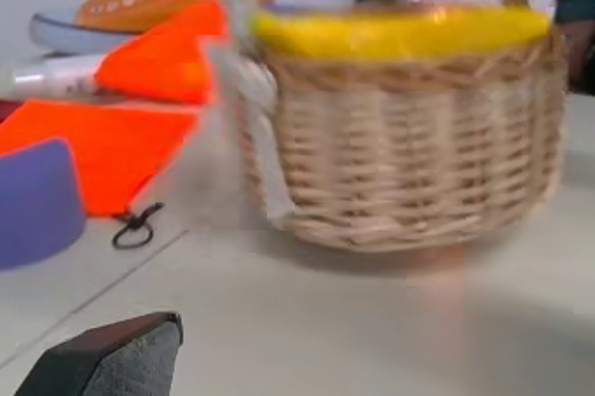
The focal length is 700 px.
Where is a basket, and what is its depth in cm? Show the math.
Pixel: (423, 154)
Edge pixels: (225, 55), (566, 73)
Span in pixels = √((566 − 225)² + (73 − 55)²) = 341 px
Real span ≈ 18.4 cm
Depth = focal length × real span ÷ span in pixels = 700 × 18.4 ÷ 341 = 37.8 cm
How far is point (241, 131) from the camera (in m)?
0.368
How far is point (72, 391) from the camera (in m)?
0.070
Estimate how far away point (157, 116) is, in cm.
60.9
